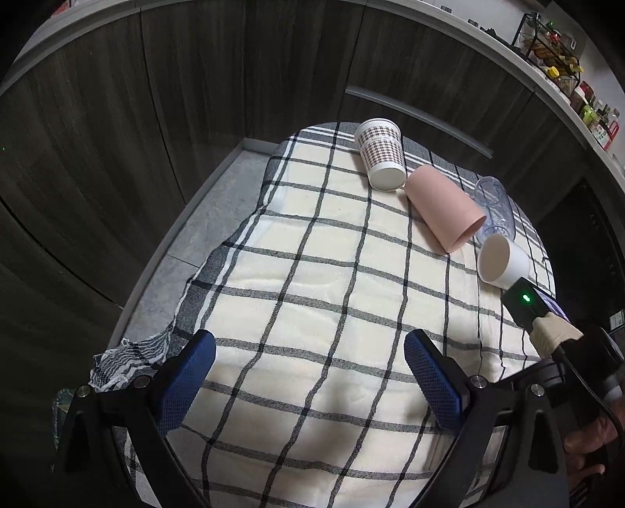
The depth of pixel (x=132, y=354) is 17.6 centimetres.
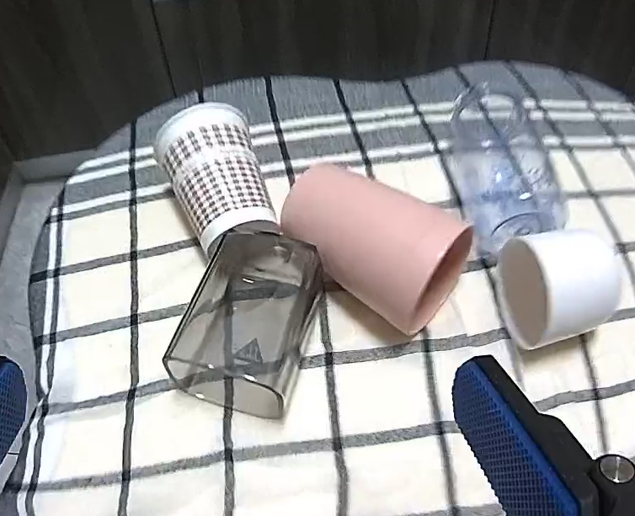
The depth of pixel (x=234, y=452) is 27.9 centimetres.
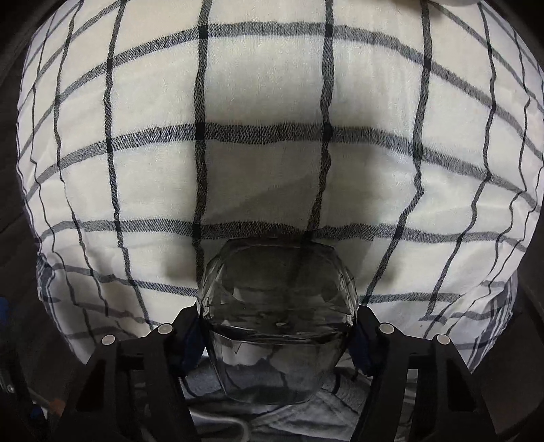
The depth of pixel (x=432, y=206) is 7.5 centimetres.
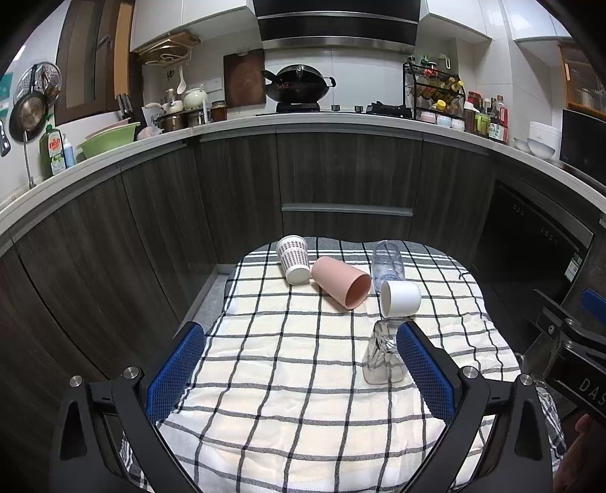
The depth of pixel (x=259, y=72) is 108.7 centimetres.
